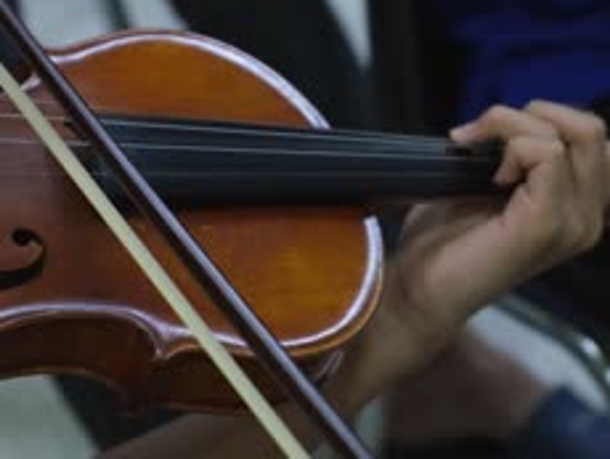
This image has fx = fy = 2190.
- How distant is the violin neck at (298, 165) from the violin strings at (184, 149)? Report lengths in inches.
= 2.0
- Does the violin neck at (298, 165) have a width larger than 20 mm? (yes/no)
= yes
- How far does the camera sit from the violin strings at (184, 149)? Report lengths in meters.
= 0.916
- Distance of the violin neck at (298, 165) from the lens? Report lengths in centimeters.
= 93.0
